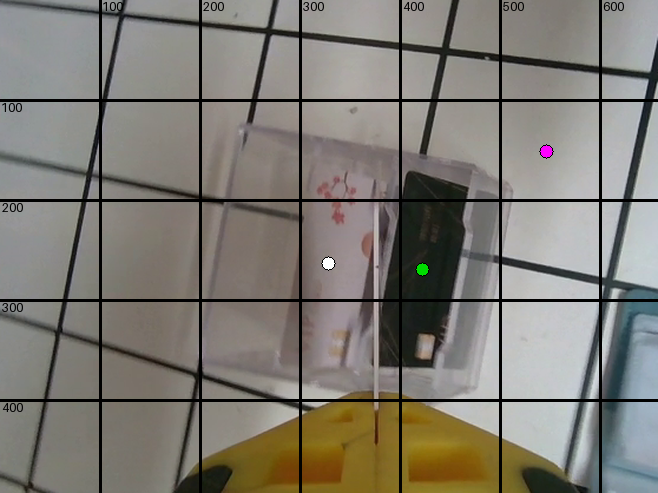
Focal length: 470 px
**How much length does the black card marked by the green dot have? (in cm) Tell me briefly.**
Roughly 8.3cm at its longest.

